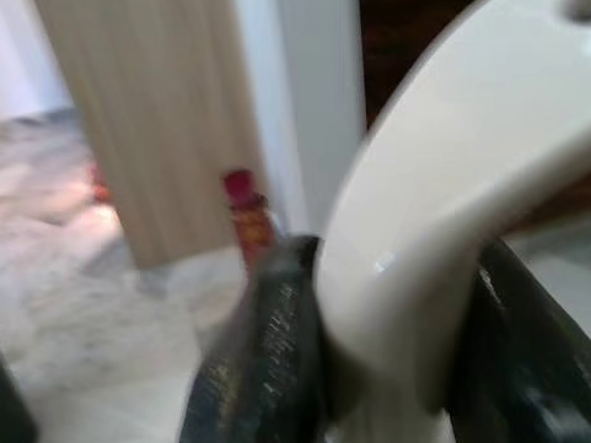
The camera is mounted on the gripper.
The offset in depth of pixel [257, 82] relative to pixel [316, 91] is 21.9 cm.
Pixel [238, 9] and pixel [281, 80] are 33.4 cm apart.
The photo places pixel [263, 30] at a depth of 94.6 cm.
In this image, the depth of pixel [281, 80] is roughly 93.3 cm.
